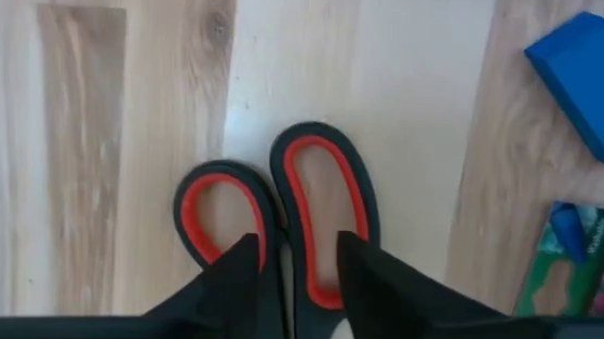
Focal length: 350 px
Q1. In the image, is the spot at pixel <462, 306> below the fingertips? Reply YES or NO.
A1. YES

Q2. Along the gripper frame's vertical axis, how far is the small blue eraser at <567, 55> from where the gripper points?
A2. up 0.057 meters

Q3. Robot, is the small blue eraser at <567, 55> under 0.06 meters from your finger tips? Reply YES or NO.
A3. NO

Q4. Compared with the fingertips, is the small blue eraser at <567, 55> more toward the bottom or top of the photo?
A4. top

